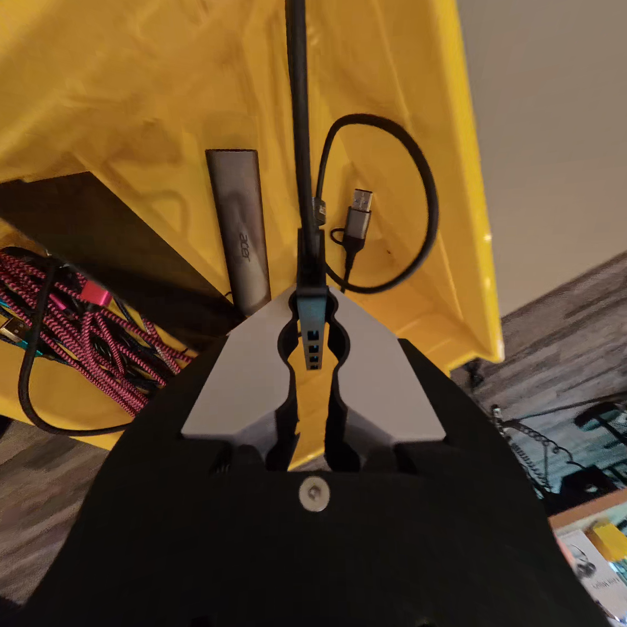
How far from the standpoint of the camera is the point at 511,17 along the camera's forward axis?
15.0 centimetres

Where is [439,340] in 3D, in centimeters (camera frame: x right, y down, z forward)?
(8.8, 1.9, 18.5)

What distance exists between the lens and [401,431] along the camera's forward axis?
0.212 feet

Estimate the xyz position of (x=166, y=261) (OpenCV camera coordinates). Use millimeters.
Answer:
(-90, -32, 162)

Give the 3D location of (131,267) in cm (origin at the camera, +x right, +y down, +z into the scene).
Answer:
(-9.1, -2.3, 13.2)

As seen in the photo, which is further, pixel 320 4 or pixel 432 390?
pixel 320 4

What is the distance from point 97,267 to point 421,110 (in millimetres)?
141

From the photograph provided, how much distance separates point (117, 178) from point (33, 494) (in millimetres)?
2187

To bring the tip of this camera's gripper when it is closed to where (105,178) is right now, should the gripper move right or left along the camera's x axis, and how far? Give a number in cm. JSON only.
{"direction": "left", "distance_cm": 11.8}

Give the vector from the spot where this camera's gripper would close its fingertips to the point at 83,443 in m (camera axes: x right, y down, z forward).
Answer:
(-1.133, 0.655, 1.141)

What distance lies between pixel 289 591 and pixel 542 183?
0.978 feet

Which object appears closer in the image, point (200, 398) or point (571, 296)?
point (200, 398)

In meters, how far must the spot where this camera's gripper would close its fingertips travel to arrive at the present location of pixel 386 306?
0.095

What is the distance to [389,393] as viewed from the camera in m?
0.074

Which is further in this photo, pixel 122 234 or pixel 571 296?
pixel 571 296

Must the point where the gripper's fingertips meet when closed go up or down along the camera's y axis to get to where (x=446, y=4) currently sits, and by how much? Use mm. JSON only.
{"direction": "up", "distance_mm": 63}

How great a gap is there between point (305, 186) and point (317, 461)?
2.225m

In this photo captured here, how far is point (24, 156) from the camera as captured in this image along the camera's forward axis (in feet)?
0.302

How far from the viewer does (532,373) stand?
1815 millimetres

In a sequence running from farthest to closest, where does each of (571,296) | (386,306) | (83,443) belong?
(571,296)
(83,443)
(386,306)

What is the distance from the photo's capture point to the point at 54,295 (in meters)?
0.159

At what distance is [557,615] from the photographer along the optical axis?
0.037 metres

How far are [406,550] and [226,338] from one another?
75mm

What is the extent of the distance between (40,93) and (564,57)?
0.273m

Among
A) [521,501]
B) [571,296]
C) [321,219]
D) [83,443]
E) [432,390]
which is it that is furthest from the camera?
[571,296]

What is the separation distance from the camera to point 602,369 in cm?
200.9

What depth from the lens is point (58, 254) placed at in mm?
100
